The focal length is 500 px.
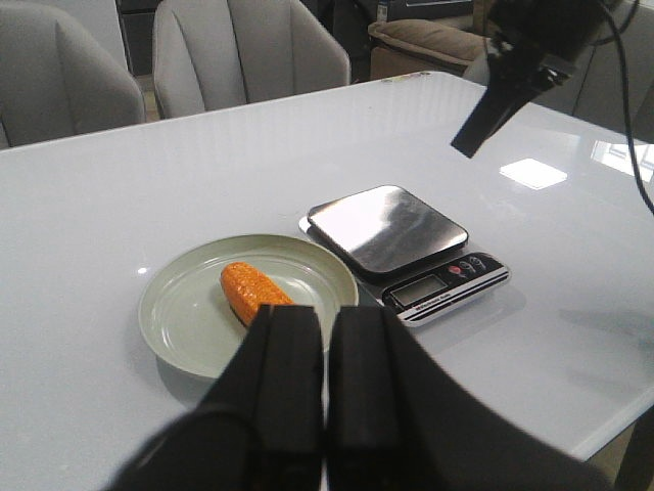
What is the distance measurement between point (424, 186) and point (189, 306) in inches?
14.61

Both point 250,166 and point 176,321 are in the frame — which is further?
point 250,166

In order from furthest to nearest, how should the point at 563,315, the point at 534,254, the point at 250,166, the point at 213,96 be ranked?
the point at 213,96
the point at 250,166
the point at 534,254
the point at 563,315

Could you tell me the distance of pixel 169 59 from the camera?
1.083 m

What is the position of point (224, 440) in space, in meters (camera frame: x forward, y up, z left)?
(0.067, -0.029, 0.014)

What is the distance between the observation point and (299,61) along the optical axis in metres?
1.243

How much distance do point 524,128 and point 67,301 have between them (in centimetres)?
75.1

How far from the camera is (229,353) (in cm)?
42.6

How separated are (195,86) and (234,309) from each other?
828 millimetres

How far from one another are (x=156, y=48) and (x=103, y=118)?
19.3cm

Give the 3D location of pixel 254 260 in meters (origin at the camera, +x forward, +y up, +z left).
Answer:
(0.532, -0.040, 0.078)

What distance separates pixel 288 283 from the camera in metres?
0.506

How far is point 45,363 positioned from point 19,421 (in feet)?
0.184

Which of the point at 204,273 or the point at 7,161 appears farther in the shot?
the point at 7,161

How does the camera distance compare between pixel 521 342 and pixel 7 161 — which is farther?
pixel 7 161

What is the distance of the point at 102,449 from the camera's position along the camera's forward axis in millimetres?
362

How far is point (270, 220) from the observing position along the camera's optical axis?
2.033ft

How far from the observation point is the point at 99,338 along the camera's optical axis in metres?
0.450

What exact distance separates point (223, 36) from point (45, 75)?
1.303ft

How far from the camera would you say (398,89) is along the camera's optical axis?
1054 mm

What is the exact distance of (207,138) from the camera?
0.831 m

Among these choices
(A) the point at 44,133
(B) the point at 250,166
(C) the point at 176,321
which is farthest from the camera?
(A) the point at 44,133

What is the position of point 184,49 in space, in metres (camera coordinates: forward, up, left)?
(1.128, 0.387, 0.321)
